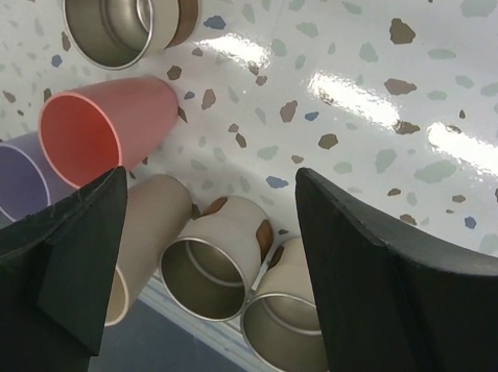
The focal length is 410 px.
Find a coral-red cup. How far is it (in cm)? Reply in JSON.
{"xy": [97, 127], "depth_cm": 35.3}
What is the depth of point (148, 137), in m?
0.321
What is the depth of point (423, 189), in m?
0.309
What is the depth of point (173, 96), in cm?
37.2
